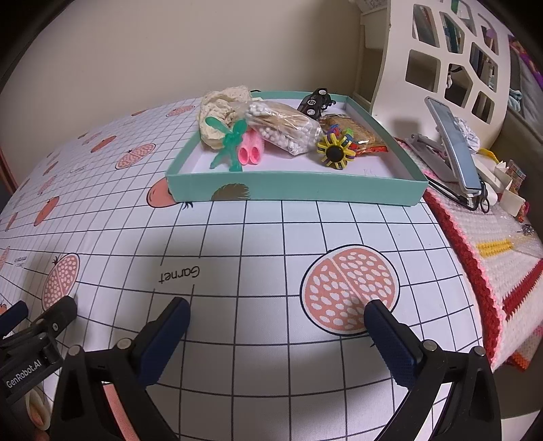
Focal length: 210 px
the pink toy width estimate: 2 cm
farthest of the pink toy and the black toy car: the black toy car
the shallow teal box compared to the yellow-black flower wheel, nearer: the shallow teal box
